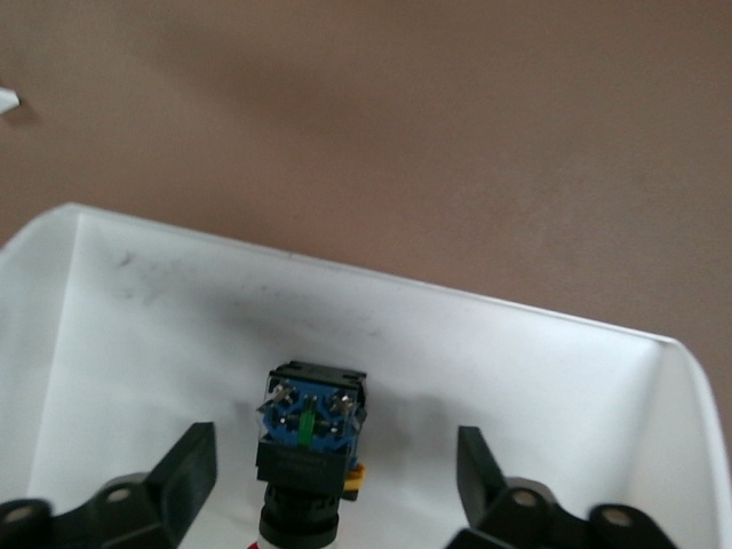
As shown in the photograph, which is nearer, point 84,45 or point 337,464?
point 337,464

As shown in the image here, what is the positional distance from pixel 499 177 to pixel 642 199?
96 millimetres

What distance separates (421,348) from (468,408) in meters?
0.032

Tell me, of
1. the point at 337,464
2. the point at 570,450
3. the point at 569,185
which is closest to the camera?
the point at 337,464

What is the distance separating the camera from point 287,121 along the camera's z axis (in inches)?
12.58

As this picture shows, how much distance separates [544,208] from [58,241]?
0.281 m

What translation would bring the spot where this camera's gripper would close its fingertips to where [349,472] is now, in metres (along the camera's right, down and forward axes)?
(0.003, 0.015, 0.003)

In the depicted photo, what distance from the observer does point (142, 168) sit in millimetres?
333

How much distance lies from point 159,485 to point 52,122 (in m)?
0.342

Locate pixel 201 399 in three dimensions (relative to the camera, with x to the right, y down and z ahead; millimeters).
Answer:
(-74, 54, 194)

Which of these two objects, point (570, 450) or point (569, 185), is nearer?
point (570, 450)

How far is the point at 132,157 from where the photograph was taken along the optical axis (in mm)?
333

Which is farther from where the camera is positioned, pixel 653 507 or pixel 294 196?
pixel 294 196

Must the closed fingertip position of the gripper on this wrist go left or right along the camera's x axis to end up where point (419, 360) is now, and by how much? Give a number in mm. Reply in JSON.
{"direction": "right", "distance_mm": 32}

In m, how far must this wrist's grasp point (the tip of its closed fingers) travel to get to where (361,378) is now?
0.025

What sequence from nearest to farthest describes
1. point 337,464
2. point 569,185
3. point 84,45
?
point 337,464 → point 569,185 → point 84,45

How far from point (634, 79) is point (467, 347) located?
23.9 cm

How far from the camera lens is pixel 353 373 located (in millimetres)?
183

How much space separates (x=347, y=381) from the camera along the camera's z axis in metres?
0.171

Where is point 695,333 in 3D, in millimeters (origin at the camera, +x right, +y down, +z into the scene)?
(222, 39, 297)

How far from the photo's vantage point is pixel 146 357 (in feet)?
0.641

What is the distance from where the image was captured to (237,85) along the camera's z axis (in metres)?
0.322

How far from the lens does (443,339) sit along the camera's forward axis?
0.599 feet

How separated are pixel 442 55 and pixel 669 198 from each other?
18.2 cm

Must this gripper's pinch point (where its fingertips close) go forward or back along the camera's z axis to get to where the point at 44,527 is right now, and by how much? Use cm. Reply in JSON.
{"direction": "back", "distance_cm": 6.3}

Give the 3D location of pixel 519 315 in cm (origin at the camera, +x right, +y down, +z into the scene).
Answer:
(6.1, 1.6, 17.8)

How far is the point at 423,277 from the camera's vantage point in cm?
31.4
